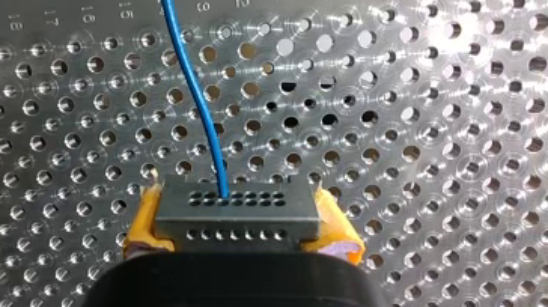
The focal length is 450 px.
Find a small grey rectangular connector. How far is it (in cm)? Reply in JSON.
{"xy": [265, 220], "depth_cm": 11.0}
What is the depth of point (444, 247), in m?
0.25
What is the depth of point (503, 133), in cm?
23.0
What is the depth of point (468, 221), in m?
0.24
